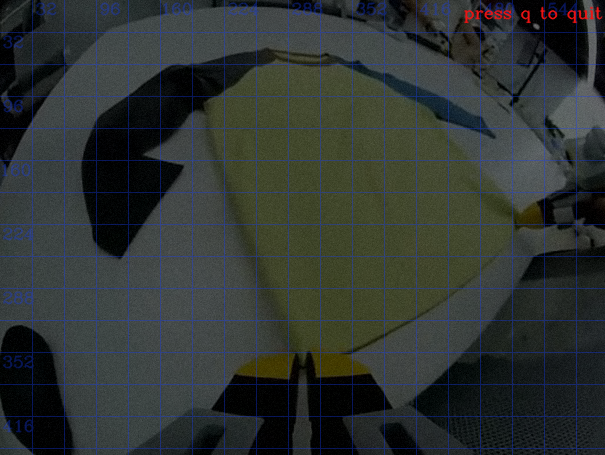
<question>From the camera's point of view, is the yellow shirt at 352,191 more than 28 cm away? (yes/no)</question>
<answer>No</answer>
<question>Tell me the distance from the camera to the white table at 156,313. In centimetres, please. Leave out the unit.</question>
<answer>12.5</answer>
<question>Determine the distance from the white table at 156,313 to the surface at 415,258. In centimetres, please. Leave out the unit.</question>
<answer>19.5</answer>
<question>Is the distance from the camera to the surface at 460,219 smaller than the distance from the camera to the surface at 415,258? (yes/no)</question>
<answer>No</answer>
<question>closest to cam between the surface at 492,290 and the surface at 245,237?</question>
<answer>surface at 245,237</answer>
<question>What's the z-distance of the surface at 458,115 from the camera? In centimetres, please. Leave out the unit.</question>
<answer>43.1</answer>
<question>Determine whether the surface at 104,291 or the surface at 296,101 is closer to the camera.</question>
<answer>surface at 104,291</answer>
